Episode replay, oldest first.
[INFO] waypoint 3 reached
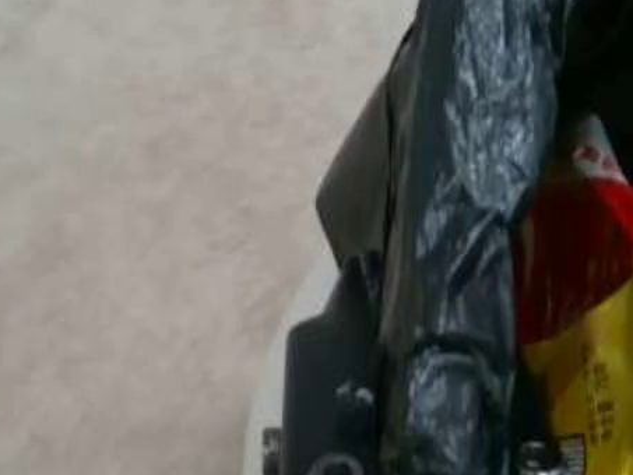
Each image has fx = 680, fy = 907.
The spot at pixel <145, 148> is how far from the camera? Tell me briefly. About 55 cm from the camera.
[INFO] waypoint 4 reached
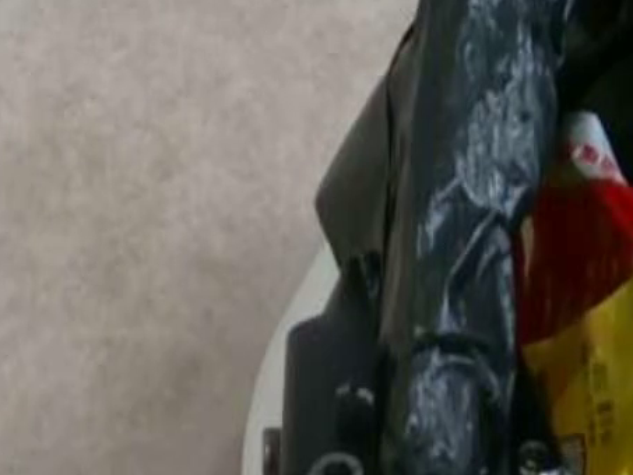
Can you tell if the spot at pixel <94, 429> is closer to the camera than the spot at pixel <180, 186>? Yes.
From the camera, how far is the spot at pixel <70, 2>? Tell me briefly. Approximately 47 cm.
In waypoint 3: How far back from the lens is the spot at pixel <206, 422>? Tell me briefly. It's roughly 46 cm from the lens.
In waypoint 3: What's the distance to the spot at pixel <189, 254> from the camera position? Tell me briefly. It's 51 cm away.
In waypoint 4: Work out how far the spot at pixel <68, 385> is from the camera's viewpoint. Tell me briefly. Estimated at 37 cm.
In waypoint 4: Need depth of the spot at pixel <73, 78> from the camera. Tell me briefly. Roughly 45 cm from the viewpoint.
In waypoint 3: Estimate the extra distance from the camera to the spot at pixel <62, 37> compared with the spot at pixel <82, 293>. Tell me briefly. Depth difference is 11 cm.
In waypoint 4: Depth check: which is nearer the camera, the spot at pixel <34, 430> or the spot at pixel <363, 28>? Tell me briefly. It's the spot at pixel <34, 430>.
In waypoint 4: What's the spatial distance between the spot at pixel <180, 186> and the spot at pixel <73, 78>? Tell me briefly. Estimated: 10 cm.
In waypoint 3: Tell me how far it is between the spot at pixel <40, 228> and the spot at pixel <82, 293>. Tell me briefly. It comes to 6 cm.
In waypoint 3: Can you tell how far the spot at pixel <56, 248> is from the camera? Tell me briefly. The camera is 51 cm from the spot at pixel <56, 248>.
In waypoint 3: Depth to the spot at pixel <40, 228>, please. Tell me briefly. 51 cm or so.
